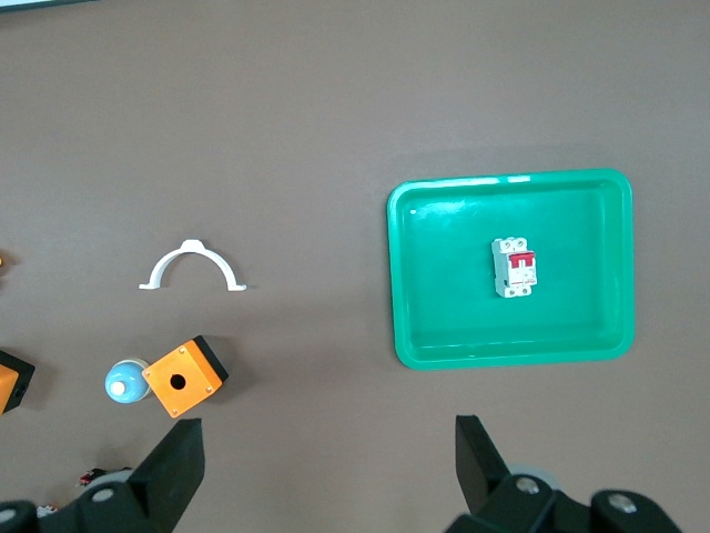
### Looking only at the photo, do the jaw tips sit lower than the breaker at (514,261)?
Yes.

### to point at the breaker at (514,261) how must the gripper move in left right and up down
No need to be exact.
Adjust 213 mm right and 24 mm up.

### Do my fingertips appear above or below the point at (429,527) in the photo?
In the photo, the fingertips are above the point at (429,527).

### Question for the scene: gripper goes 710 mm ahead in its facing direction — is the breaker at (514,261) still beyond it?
No.

